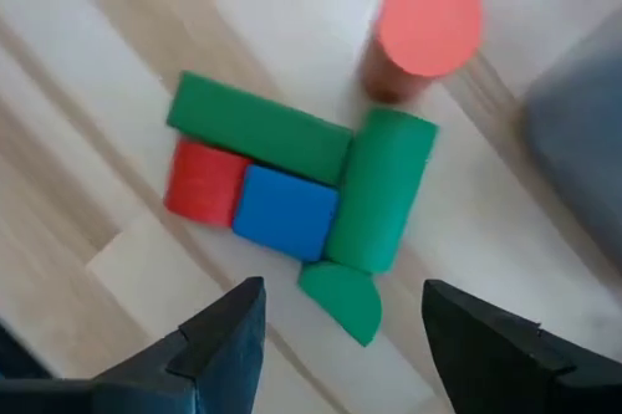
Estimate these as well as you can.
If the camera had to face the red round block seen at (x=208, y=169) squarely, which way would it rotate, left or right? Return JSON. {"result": "left"}
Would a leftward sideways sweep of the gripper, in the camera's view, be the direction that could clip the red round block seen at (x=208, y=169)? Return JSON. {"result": "yes"}
